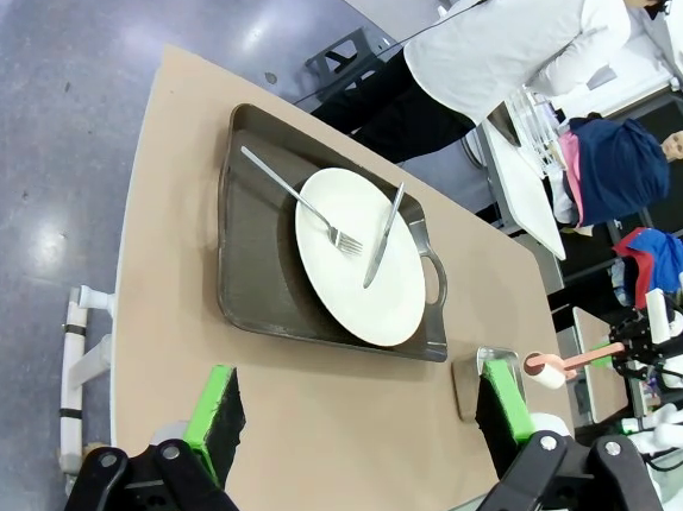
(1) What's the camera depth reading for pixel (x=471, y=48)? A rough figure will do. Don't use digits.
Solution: One hundred two centimetres
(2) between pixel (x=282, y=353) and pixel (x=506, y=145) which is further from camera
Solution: Pixel (x=506, y=145)
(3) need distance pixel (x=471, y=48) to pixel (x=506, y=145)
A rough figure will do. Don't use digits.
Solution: Sixty-three centimetres
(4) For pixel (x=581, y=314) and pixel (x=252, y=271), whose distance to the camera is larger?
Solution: Pixel (x=581, y=314)
